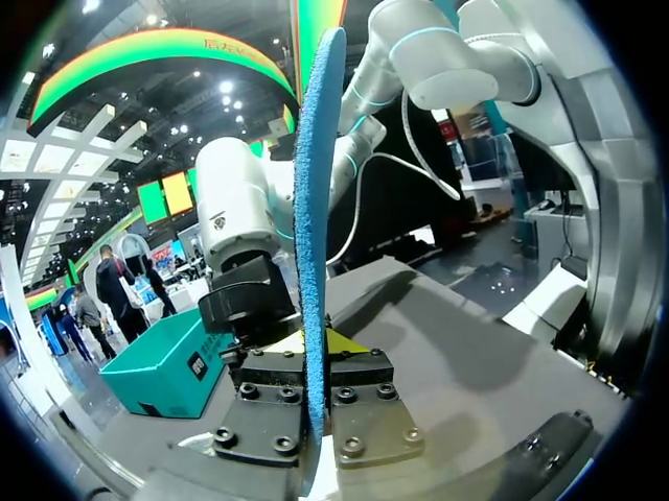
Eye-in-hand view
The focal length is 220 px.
depth of pixel (386, 215)
Use centimetres. Tell me briefly. Around 221.9 cm.
Calculate the distance from pixel (479, 94) to pixel (169, 245). Use centimetres. Tell me briefly. About 702.6 cm.
Estimate the camera's range to pixel (496, 269). Use centimetres. Tell me briefly. 166.7 cm.
Pixel (169, 245) and pixel (422, 75): which is further from the camera? Tell me briefly. Probably pixel (169, 245).
Pixel (479, 94) — depth? Use centimetres. Tell me briefly. 19.0 cm, roughly.
How far from the camera would you say pixel (244, 332) is? Use centimetres. Tell me briefly. I'd say 20.0 cm.
